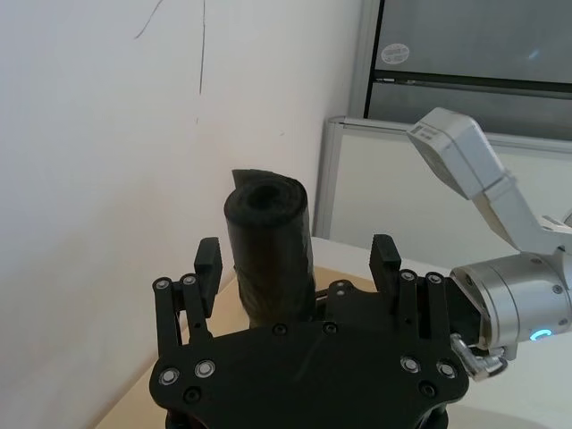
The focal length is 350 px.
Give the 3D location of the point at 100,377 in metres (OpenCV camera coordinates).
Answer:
(-0.147, 0.129, 0.277)

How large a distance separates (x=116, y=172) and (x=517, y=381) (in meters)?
0.68

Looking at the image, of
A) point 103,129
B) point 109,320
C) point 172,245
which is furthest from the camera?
point 172,245

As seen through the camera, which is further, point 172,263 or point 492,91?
point 492,91

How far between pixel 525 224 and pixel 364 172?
57.6 centimetres

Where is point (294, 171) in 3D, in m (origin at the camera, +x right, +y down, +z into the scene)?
(0.017, -0.079, 0.621)

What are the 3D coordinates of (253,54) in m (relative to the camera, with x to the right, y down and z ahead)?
(-0.034, -0.175, 0.381)

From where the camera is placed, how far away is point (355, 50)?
2.767ft

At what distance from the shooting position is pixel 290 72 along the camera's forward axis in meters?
0.49

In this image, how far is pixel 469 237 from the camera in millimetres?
748

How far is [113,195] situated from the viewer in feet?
0.80

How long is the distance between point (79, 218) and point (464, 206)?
71.6cm

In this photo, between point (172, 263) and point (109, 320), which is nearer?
point (109, 320)

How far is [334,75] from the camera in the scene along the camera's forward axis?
28.46 inches

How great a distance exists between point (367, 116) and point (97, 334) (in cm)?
79.9

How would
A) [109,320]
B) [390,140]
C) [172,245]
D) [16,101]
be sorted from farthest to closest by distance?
1. [390,140]
2. [172,245]
3. [109,320]
4. [16,101]

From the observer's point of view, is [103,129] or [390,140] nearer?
[103,129]

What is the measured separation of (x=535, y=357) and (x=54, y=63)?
0.81 meters

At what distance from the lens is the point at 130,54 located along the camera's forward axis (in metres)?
0.23

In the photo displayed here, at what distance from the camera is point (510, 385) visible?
570mm

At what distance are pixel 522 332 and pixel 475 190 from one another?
0.10m

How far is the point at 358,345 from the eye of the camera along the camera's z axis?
11.1 cm

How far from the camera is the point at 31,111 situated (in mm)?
178
